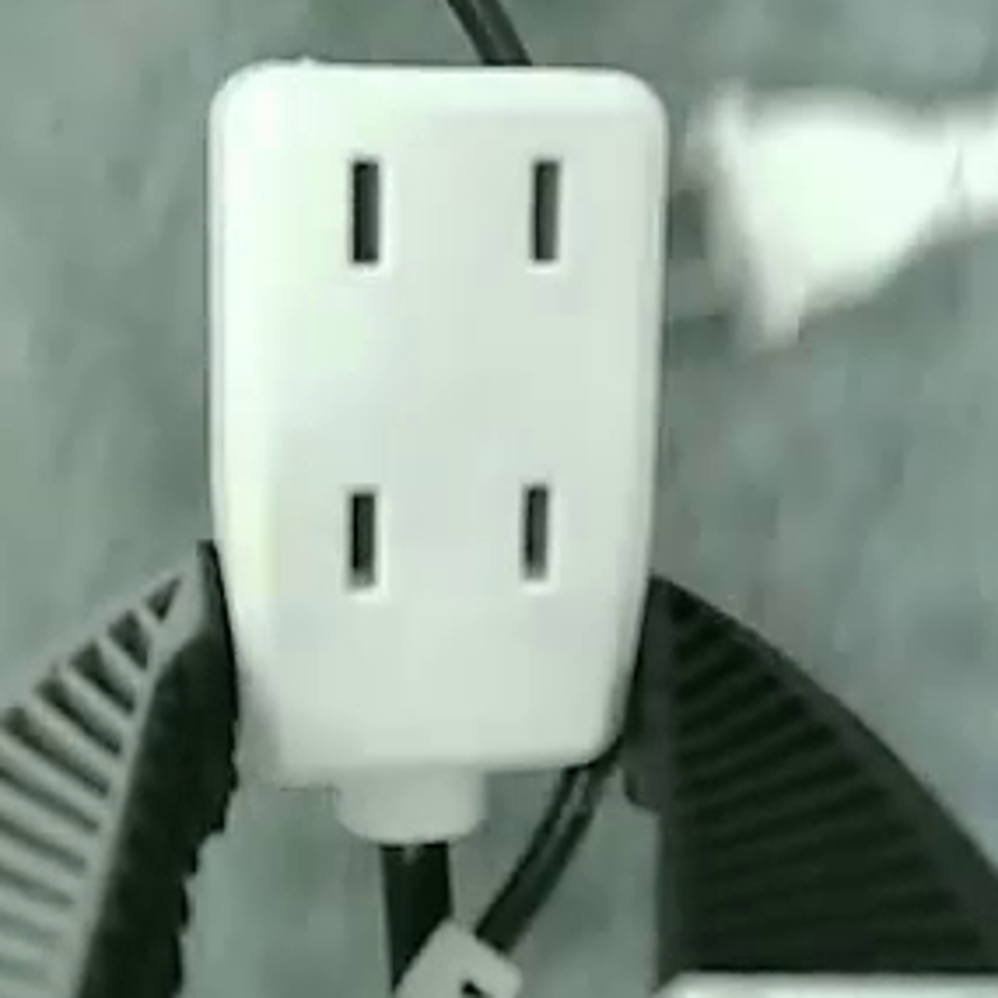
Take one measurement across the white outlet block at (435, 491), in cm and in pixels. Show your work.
Real size ≈ 5.5 cm
Opposite edges: (435, 68), (435, 838)
Size in the image = 838 − 68 = 770 px
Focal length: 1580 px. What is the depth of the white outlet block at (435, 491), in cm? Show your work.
Distance from the camera = focal length × real size ÷ size in the image = 1580 × 5.5 ÷ 770 = 11.3 cm
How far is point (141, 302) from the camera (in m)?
0.159
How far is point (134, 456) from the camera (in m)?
0.158
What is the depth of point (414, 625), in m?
0.110
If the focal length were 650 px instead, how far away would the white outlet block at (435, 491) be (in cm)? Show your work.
Distance from the camera = focal length × real size ÷ size in the image = 650 × 5.5 ÷ 770 = 4.6 cm
